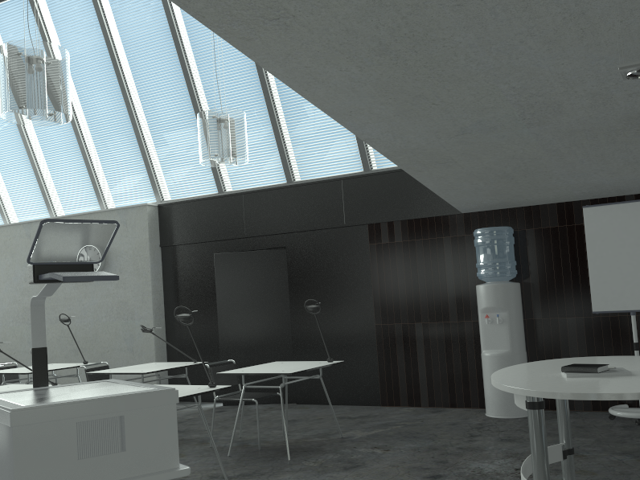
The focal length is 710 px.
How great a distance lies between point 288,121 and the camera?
8.13 m

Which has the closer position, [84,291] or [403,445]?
[403,445]

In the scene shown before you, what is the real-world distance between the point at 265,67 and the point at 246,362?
4850 millimetres

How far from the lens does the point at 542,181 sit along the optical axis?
619 cm

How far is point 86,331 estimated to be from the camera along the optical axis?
9.50 metres

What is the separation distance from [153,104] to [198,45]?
1.04 metres

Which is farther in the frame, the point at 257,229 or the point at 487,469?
the point at 257,229

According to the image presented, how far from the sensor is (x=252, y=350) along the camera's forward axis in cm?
835

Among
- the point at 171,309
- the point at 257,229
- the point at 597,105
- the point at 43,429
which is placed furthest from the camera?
the point at 171,309

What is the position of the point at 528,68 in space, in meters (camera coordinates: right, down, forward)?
(1.20, -0.99, 4.14)

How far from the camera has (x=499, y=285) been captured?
6.59 m

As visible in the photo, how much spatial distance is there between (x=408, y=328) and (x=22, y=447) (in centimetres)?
578

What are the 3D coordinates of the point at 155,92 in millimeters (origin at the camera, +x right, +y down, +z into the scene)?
(-2013, -1809, 8804)

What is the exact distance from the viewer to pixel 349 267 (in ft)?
25.9

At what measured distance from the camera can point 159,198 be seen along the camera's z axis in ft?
30.3

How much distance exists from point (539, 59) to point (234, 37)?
1702mm

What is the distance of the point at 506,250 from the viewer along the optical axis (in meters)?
6.67

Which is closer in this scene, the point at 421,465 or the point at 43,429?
the point at 43,429

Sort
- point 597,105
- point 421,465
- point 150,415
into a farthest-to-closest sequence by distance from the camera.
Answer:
1. point 421,465
2. point 597,105
3. point 150,415

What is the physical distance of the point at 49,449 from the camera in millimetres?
2058

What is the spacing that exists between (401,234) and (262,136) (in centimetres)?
204

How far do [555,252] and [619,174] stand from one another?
1.12 m

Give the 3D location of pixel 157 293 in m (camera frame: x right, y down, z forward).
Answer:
(-2.06, 0.69, 9.08)
